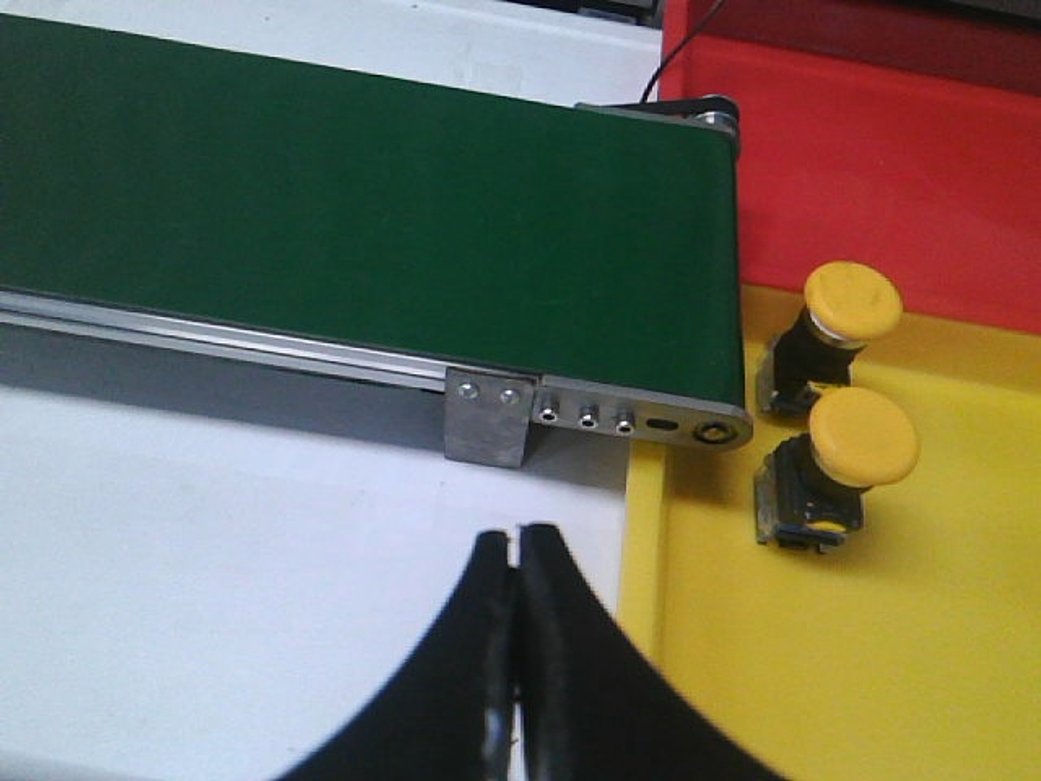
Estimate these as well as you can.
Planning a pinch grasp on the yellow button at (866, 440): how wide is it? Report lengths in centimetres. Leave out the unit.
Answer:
3.6
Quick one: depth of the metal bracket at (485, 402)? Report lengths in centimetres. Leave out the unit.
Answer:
30.0
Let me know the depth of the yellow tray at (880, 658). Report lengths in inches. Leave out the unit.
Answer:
12.3
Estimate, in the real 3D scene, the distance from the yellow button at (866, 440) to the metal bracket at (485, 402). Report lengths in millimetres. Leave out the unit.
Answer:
134
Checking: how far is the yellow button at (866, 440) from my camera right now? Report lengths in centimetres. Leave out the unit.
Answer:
27.7
